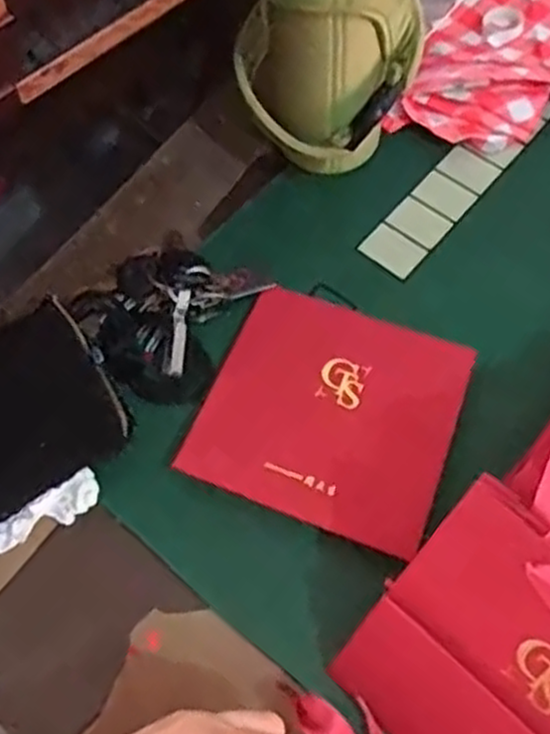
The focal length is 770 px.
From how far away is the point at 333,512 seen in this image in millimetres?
427

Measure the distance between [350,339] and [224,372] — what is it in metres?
0.082

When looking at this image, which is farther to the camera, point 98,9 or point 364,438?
point 364,438

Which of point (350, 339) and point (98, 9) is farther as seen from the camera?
point (350, 339)

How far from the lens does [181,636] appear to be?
40.9 centimetres

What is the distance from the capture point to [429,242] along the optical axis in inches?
20.70

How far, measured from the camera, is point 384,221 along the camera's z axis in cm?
52.9

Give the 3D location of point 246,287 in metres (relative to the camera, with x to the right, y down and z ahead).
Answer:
(-0.018, -0.051, 0.493)

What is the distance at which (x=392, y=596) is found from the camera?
1.190 feet

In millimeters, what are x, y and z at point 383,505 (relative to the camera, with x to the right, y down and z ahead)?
(60, 76, 429)

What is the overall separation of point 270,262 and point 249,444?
0.138 meters

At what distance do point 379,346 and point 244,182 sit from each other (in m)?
0.159

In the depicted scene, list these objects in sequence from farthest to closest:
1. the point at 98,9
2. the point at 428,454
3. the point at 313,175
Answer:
1. the point at 313,175
2. the point at 428,454
3. the point at 98,9

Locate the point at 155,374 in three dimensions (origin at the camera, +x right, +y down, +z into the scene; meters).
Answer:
(-0.072, 0.005, 0.466)

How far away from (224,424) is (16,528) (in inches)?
4.99

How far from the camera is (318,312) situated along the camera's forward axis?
0.490 m

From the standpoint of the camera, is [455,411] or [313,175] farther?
[313,175]

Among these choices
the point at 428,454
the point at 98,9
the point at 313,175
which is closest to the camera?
the point at 98,9

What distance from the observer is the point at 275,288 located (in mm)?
495

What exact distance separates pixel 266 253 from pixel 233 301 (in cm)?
5.4

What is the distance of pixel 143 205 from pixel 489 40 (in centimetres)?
28.5

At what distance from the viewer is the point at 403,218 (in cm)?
53.1

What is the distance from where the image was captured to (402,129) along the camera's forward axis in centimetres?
56.2
